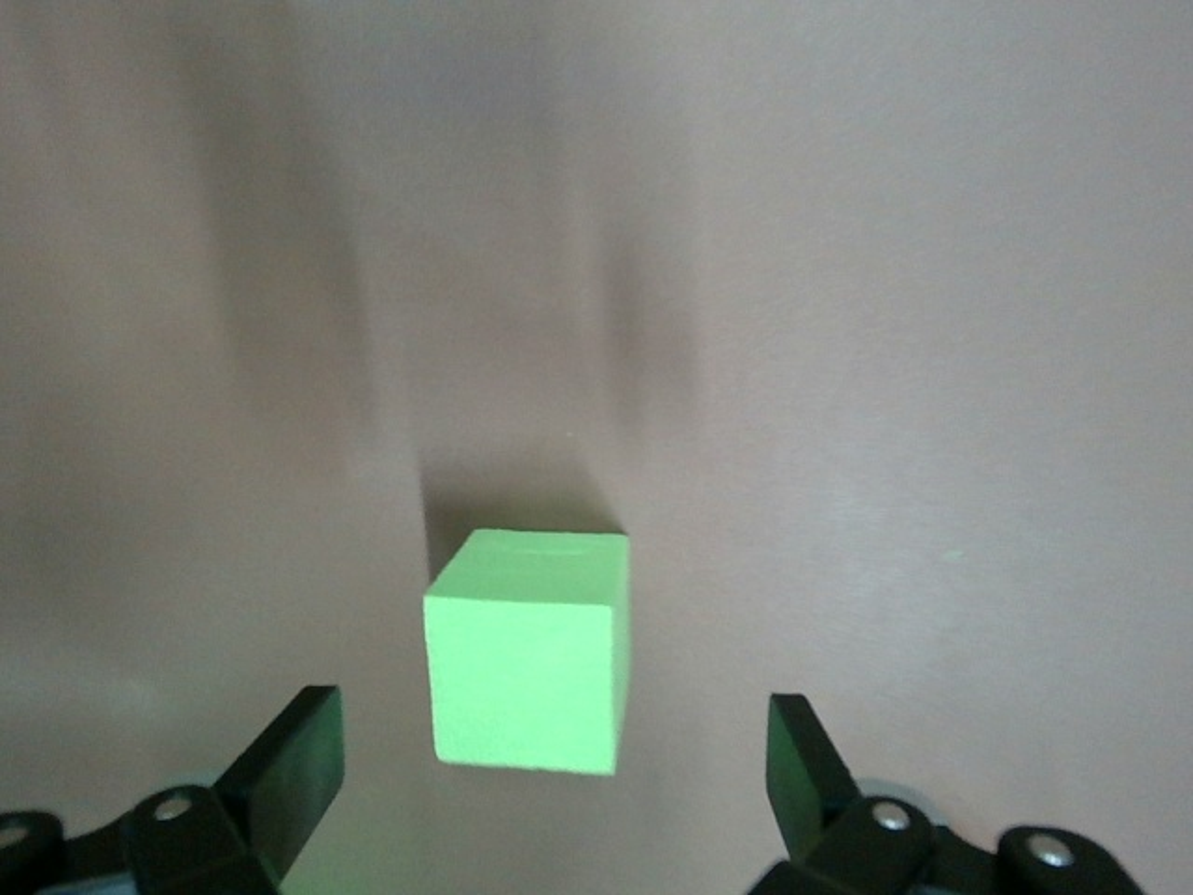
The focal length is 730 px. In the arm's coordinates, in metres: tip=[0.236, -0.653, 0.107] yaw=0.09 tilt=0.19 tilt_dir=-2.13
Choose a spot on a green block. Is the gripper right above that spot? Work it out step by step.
Green block: pixel (526, 649)
Spot straight below the gripper: (584, 632)
Offset right in the picture ~ -0.018 m
Offset up in the picture ~ -0.005 m
Picture right, in the arm's axes = (cos(yaw), sin(yaw)) = (cos(0.09), sin(0.09)) = (0.996, 0.090)
Picture up, in the arm's axes = (-sin(yaw), cos(yaw)) = (-0.090, 0.996)
Move = offset right * picture right + offset up * picture up = -0.018 * (0.996, 0.090) + (-0.005) * (-0.090, 0.996) = (-0.017, -0.007) m
Goal = tip + move = (0.236, -0.653) + (-0.017, -0.007) = (0.219, -0.660) m
Distance to move = sqrt((-0.017)**2 + (-0.007)**2) = 0.018 m
Lined up (within 0.02 m)? 0.018 < 0.02, so yes
